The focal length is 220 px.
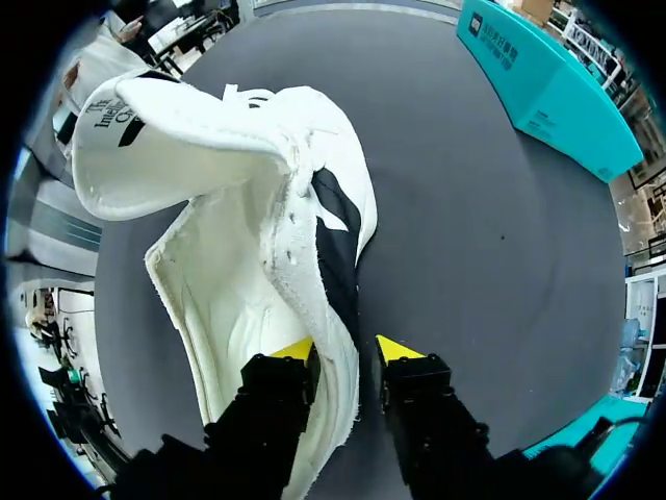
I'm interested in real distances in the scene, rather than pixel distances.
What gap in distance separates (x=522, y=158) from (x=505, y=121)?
6.3 cm

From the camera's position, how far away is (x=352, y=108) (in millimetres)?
199

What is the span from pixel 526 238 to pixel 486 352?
11.8 cm

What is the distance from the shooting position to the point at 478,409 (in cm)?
13.7

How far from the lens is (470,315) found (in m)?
0.156

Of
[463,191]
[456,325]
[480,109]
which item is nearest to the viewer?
[456,325]

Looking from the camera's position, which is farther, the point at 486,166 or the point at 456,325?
the point at 486,166

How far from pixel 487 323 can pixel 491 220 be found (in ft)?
0.305

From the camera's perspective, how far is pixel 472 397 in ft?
0.461

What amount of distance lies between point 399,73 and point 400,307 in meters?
0.292

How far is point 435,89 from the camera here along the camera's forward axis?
204 mm

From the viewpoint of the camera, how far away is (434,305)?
15.9 centimetres

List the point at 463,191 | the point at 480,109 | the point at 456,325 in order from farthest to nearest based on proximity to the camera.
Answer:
1. the point at 480,109
2. the point at 463,191
3. the point at 456,325

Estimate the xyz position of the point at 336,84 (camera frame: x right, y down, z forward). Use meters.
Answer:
(-0.013, -0.213, 0.210)

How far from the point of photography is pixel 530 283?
156 mm

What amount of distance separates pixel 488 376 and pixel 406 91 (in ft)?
1.044

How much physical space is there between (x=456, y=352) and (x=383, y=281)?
3.40 inches

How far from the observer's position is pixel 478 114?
0.638 feet

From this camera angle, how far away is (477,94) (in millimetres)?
203

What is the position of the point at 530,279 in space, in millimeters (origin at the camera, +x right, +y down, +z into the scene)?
(177, 22, 156)

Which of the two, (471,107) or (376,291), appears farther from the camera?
(471,107)

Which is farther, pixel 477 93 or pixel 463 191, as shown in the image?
pixel 477 93

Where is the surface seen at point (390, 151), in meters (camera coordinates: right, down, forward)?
(0.041, -0.098, 0.185)
